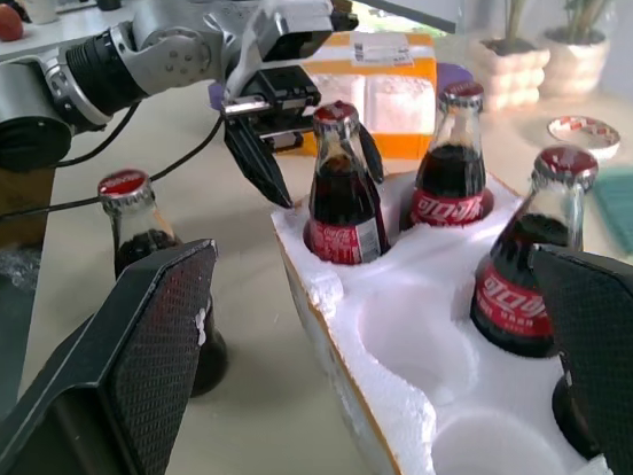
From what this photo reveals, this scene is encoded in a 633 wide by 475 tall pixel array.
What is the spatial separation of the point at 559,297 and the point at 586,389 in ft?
0.06

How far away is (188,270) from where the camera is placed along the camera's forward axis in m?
0.08

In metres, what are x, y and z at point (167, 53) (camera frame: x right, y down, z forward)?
(-0.115, -0.142, 0.344)

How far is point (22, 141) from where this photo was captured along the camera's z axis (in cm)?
33.8

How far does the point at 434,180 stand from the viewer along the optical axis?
313 mm

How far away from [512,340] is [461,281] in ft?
0.15

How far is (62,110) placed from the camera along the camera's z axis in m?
0.35

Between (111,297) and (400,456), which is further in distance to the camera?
(400,456)

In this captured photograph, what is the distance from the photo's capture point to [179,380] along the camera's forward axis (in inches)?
3.08

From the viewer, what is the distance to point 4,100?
1.068 ft

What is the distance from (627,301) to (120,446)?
78mm

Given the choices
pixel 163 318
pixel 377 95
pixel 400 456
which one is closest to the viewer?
pixel 163 318

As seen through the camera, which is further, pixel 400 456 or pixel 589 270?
pixel 400 456

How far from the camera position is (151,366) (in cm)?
6.7

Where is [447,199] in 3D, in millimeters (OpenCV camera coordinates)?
(90, -27, 313)

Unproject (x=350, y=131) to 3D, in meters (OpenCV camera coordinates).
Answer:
(0.020, -0.062, 0.263)

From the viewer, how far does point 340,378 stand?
259mm

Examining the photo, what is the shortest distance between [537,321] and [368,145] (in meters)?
0.16

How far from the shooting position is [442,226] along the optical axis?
319mm

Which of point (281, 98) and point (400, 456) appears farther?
point (281, 98)

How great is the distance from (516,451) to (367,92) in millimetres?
406

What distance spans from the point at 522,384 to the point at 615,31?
72.1 cm

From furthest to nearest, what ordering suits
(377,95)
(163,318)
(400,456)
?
(377,95)
(400,456)
(163,318)
